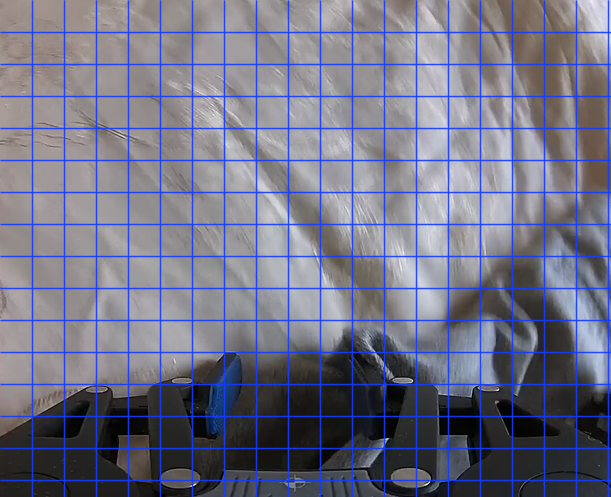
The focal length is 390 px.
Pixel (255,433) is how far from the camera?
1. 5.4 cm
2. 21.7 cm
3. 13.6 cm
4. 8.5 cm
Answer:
3.
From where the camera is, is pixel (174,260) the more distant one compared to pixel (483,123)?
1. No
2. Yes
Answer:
1.
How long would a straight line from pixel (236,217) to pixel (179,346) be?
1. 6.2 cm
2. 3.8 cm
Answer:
1.
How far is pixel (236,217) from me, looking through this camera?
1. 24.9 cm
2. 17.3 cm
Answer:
2.
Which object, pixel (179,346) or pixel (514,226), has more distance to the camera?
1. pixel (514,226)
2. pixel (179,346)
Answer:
1.
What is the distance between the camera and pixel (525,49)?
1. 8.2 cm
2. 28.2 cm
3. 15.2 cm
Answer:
2.
